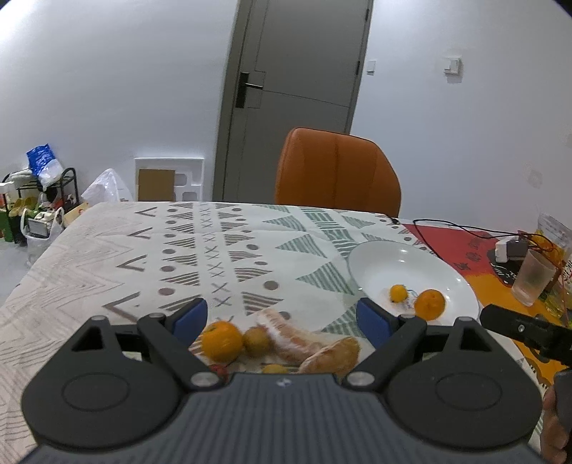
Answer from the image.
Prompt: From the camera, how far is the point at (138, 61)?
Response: around 116.1 cm

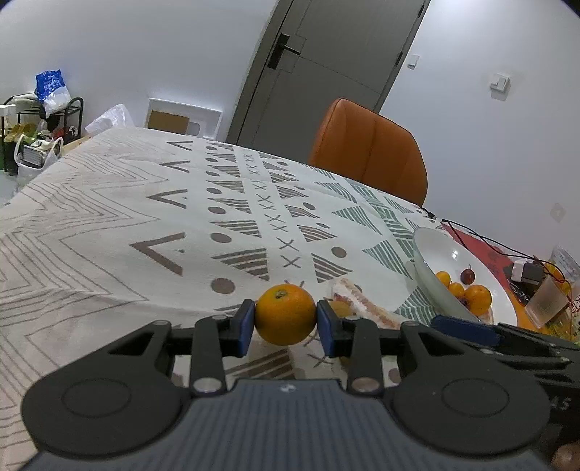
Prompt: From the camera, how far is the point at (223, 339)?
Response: around 9.6 cm

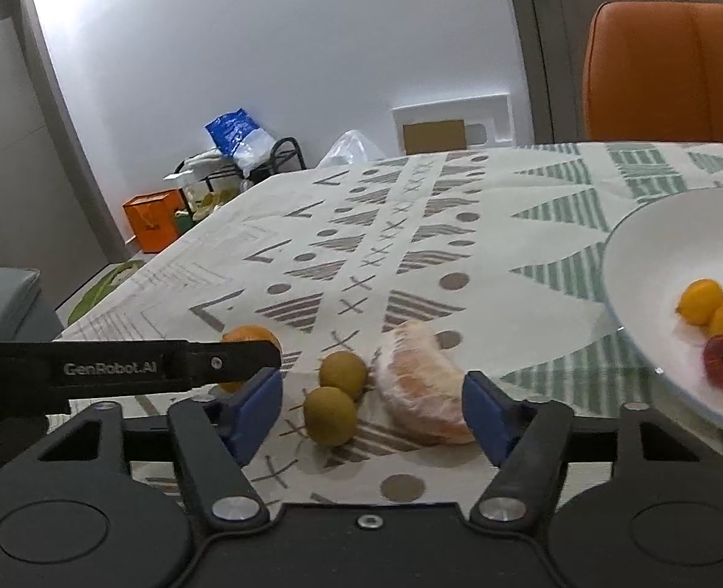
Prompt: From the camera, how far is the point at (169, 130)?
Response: around 210.0 cm

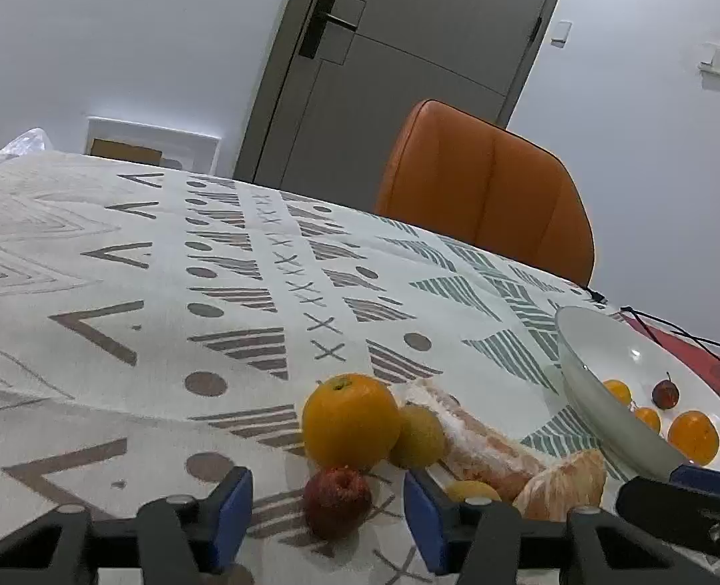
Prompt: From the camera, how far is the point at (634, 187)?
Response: around 115.9 cm

